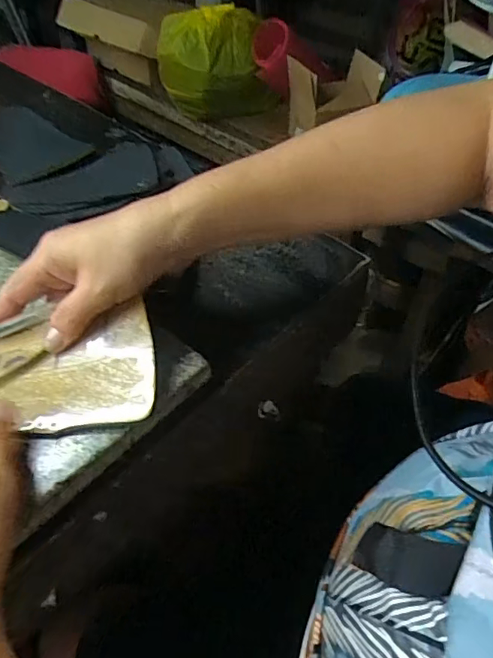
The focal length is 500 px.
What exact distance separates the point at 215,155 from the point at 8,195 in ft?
2.781

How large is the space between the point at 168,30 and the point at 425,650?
1230 mm

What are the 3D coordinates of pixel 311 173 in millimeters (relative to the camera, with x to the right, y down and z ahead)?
(41, -98, 311)

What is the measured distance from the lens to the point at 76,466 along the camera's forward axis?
0.283 metres

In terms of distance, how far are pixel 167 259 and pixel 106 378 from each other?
0.083 m

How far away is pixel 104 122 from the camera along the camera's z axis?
602 millimetres

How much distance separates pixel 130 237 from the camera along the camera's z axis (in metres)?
0.300

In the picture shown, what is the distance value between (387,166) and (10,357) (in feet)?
0.895

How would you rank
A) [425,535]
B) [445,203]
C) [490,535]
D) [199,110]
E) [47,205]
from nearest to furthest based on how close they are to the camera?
[490,535] → [425,535] → [445,203] → [47,205] → [199,110]

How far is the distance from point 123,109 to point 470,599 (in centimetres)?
148.6

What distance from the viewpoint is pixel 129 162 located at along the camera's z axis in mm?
500

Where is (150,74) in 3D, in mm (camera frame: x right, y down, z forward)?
(-239, -637, 1259)

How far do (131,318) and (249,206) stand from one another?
104mm

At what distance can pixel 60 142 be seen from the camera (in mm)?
562

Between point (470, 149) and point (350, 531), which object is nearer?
point (470, 149)

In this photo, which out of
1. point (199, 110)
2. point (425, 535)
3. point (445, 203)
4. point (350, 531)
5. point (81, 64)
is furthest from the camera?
point (81, 64)

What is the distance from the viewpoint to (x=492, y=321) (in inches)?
35.67

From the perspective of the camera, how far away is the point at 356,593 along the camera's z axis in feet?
1.037

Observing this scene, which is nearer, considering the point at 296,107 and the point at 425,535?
the point at 425,535

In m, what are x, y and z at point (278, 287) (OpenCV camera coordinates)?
(0.027, -0.034, 0.408)

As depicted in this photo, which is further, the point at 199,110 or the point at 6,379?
the point at 199,110

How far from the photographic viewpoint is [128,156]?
51.3cm

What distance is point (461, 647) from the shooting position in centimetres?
21.4
